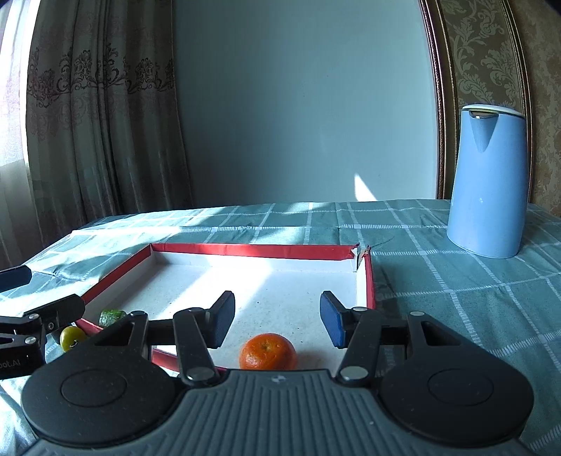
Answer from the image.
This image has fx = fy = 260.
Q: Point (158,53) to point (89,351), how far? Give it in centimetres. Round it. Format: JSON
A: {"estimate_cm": 151}
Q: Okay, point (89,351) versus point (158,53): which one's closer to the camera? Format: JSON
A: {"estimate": "point (89,351)"}
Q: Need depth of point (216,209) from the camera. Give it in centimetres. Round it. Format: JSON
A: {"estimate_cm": 65}
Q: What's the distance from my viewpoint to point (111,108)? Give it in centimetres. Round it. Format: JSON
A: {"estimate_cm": 86}
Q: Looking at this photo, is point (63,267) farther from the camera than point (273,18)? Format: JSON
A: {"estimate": false}
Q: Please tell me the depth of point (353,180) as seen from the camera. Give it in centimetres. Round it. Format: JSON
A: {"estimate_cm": 103}
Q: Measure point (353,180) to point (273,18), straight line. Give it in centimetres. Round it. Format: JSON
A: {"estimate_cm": 83}
